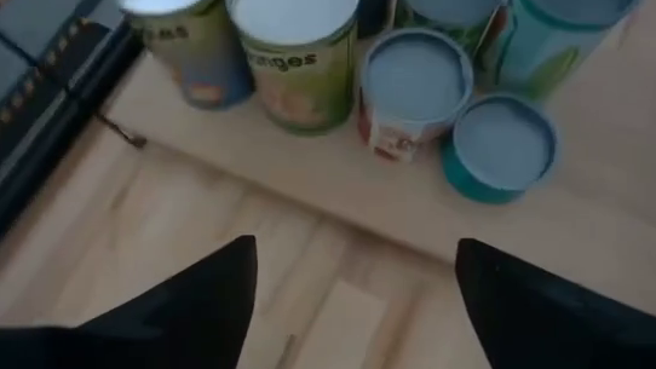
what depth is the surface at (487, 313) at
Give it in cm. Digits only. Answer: 9
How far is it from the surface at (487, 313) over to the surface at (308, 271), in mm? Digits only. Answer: 212
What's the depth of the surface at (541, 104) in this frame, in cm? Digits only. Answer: 28
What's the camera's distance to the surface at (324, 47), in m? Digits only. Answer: 0.19
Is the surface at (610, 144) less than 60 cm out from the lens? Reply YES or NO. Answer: YES
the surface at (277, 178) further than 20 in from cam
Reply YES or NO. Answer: NO
